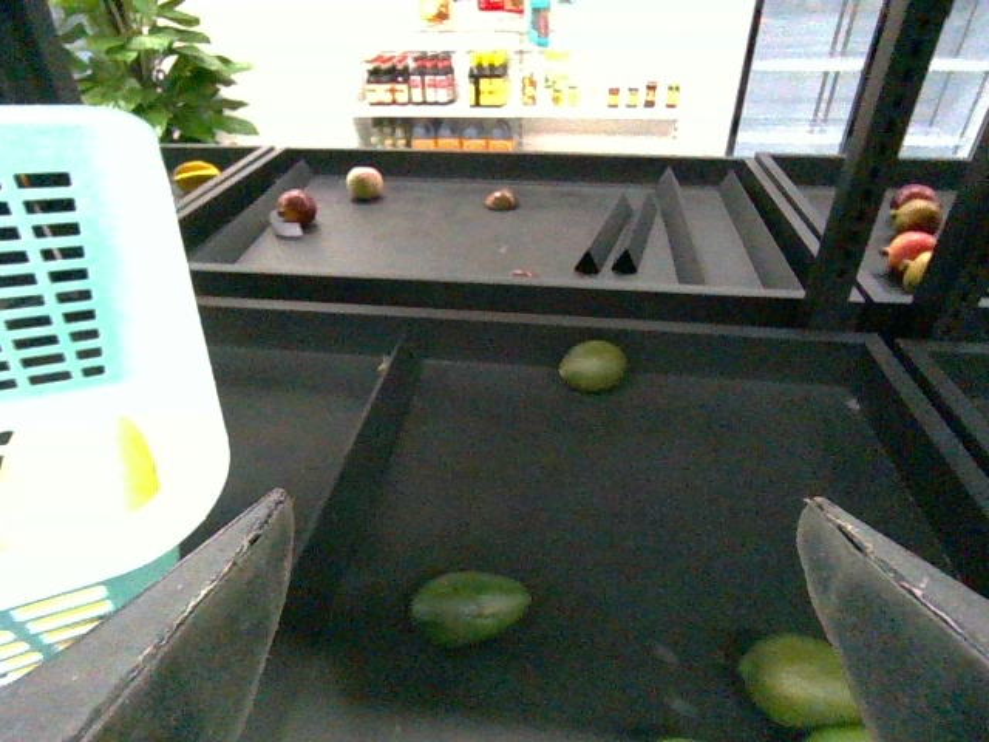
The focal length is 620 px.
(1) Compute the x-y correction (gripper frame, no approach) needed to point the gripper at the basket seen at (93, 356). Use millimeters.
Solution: 272 mm to the left; 118 mm down
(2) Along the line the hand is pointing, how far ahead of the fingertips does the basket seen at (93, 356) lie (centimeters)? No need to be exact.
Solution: 28 cm
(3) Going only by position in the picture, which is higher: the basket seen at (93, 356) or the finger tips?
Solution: the basket seen at (93, 356)
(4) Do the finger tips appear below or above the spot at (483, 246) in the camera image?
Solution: below
